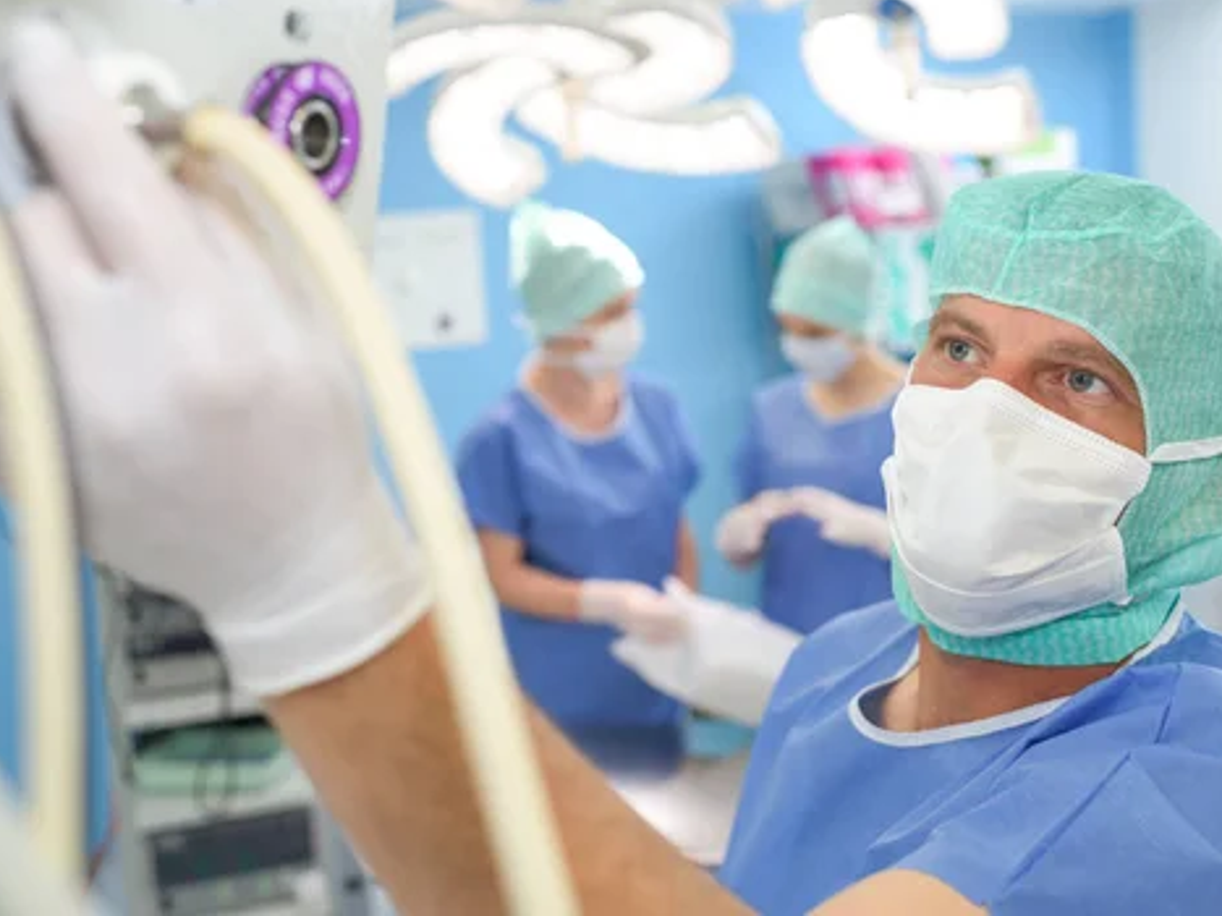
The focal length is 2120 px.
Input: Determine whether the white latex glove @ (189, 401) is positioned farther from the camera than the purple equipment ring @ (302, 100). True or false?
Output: False
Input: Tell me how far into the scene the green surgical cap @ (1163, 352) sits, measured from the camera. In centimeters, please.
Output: 116.1cm
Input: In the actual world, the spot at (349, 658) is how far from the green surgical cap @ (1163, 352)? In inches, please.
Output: 22.9in
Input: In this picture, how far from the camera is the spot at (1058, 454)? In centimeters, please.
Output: 117.8cm
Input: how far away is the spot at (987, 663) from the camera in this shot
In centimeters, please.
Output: 123.5cm
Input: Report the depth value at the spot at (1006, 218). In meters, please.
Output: 1.211m
